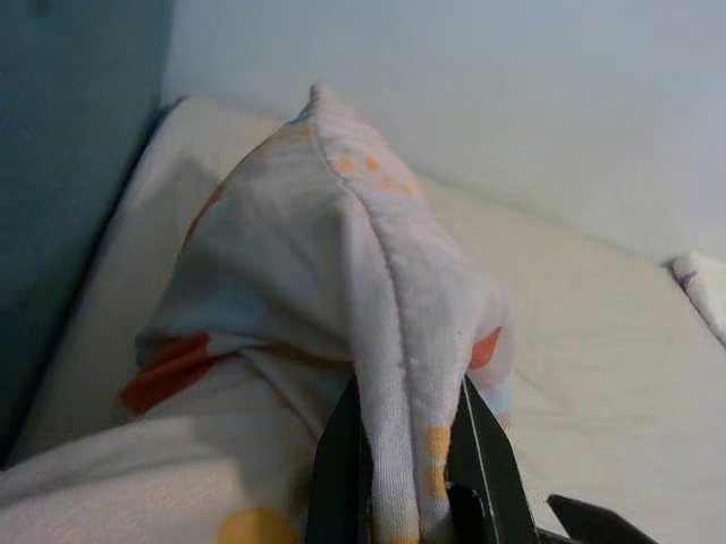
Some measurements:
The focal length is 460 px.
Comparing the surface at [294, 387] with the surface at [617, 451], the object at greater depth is the surface at [617, 451].
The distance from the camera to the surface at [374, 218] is 0.11 m.
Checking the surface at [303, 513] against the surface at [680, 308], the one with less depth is the surface at [303, 513].
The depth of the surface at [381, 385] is 0.07 m.
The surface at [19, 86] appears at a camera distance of 0.25 m.
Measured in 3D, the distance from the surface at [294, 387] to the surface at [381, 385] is 0.05 m.
